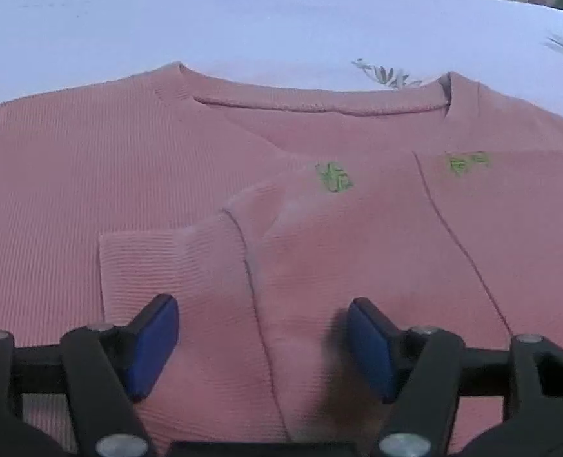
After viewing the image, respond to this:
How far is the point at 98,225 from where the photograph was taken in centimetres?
16.6

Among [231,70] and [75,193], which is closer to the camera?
[75,193]

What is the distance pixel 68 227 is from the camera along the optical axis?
16.3 centimetres

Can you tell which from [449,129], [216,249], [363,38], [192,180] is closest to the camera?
[216,249]

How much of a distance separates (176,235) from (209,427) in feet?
0.23

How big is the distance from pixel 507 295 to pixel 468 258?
0.077 feet

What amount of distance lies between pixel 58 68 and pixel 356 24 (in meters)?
0.21

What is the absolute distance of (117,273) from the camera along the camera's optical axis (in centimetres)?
15.2

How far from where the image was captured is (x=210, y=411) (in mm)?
128

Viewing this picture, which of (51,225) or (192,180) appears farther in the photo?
(192,180)

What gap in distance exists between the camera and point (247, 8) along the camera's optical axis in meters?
0.32

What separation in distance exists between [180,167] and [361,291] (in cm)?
8.9

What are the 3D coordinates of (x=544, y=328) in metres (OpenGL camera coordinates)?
(0.098, -0.039, -0.158)

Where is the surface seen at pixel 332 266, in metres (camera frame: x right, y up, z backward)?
(0.017, -0.013, -0.164)

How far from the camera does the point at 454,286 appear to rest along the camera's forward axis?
6.55 inches

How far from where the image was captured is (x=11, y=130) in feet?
0.64

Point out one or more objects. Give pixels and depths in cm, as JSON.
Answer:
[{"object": "pink shirt", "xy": [19, 211], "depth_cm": 16.4}]

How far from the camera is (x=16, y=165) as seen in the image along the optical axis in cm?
17.9
